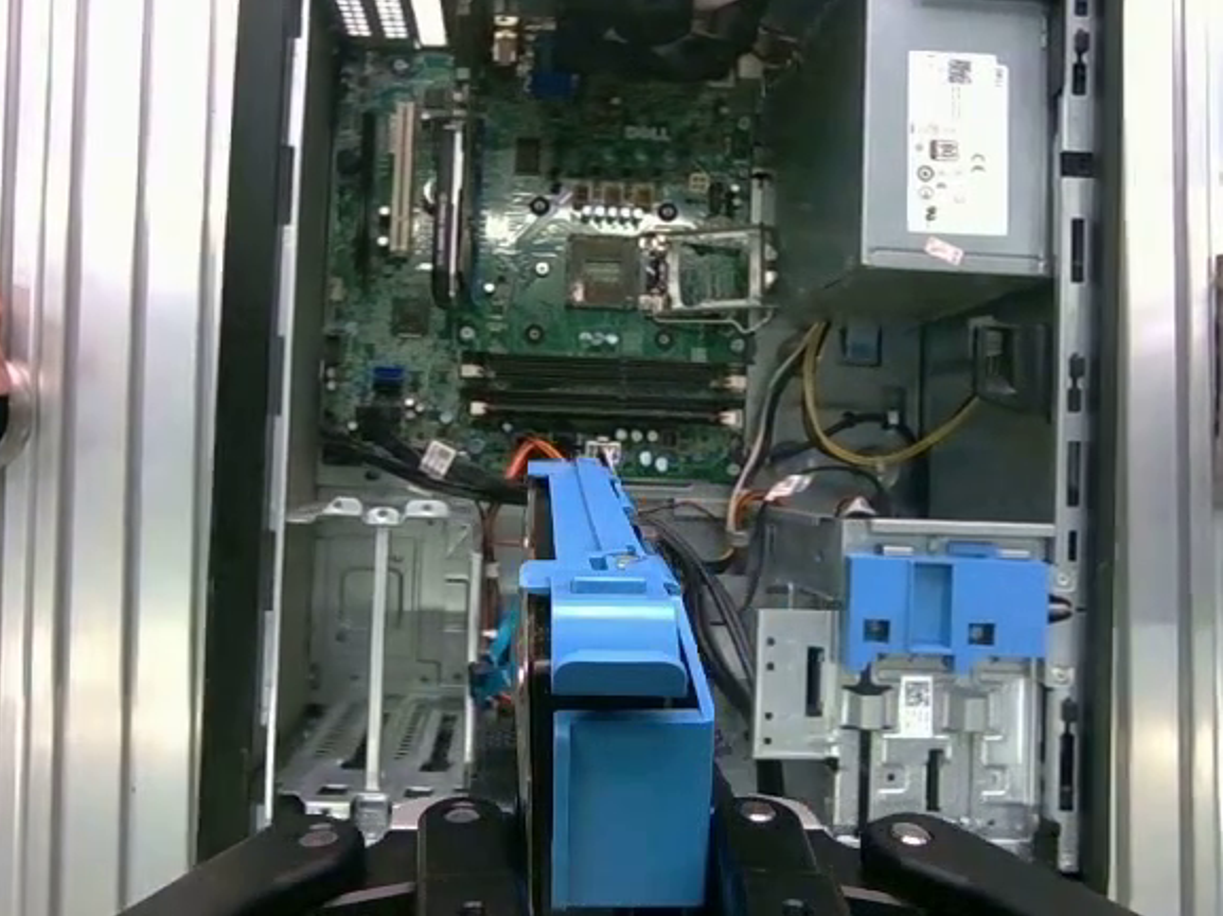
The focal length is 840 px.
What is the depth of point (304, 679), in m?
0.467
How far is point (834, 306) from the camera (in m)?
0.438
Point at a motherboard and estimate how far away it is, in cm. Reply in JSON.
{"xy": [552, 249], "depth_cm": 49.0}
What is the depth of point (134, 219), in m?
0.503
